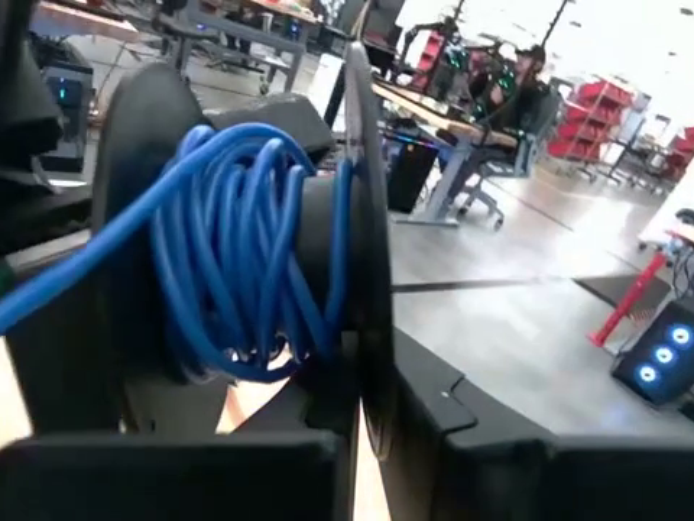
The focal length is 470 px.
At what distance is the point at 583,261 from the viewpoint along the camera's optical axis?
388.9 centimetres

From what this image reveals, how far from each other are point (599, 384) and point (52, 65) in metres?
2.903

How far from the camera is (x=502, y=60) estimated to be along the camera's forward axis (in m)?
3.248

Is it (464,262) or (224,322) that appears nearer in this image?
(224,322)

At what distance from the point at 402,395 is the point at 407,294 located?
2.344 meters

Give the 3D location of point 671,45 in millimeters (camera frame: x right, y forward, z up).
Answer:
(3291, 4887, 2185)

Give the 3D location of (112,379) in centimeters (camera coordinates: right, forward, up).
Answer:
(-4.3, 8.2, -2.2)

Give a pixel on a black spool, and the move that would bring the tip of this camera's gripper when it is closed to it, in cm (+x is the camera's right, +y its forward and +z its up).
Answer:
[126, 162], offset (-4.5, -2.4, 3.6)

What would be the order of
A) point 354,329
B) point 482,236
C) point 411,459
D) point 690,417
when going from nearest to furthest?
point 411,459 → point 354,329 → point 690,417 → point 482,236

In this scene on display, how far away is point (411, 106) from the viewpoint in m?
3.006

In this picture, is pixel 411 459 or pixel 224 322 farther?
pixel 224 322

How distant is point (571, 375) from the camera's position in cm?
229.0

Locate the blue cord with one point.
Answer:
(239, 248)

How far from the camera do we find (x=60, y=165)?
2.218 metres

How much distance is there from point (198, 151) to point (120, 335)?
1.56 inches

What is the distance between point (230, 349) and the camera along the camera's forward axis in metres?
0.099

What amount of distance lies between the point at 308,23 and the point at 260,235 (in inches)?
192.16

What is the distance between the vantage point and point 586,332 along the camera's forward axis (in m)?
2.760

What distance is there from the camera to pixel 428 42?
11.418 ft
